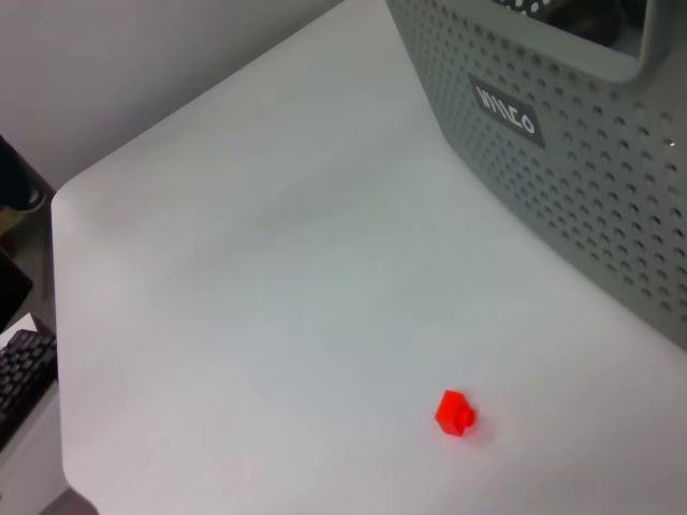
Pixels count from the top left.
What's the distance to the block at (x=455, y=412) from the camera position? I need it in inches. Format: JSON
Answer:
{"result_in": 12.0}
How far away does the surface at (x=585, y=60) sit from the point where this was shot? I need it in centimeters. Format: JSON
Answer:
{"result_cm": 20.5}
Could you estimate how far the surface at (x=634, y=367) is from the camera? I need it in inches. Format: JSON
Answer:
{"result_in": 11.7}
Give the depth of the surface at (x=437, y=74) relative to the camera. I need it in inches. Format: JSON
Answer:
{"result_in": 14.1}
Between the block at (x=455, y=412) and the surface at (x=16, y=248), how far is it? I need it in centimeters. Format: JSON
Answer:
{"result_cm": 241.2}
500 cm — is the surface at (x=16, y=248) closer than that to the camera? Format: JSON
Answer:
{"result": true}
